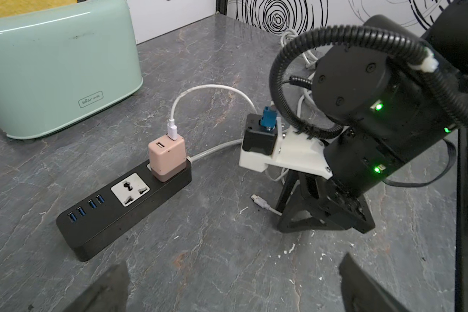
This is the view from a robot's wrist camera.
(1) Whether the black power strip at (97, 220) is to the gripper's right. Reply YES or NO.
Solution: NO
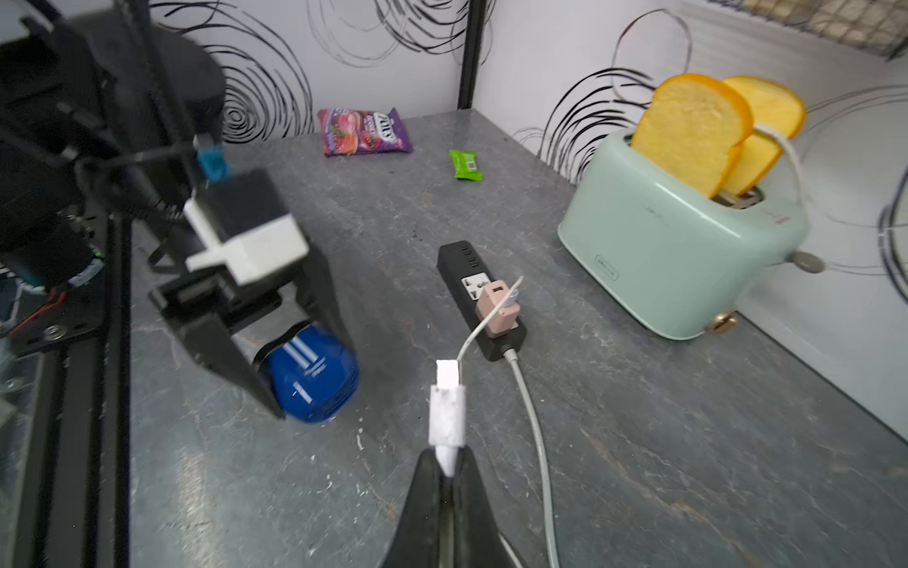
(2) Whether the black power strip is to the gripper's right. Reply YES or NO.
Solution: YES
